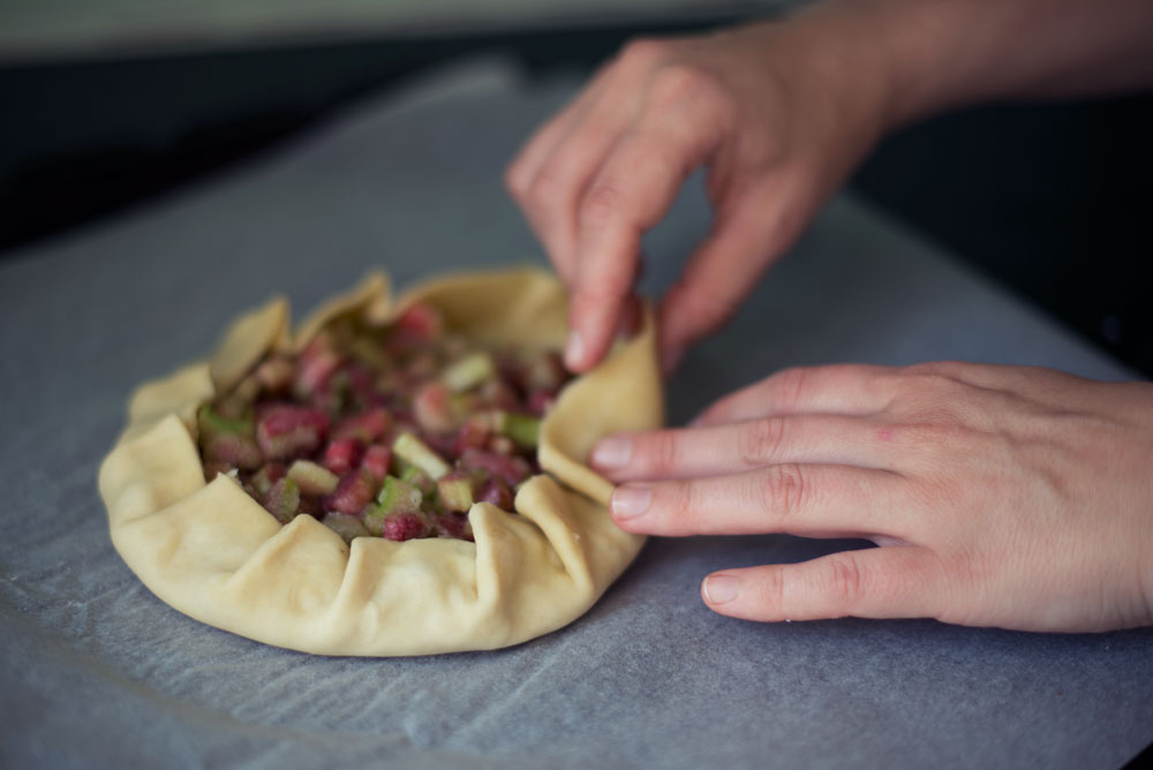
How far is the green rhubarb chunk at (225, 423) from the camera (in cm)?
68.2
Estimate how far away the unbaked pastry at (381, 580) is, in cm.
63.4
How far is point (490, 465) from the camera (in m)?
0.675
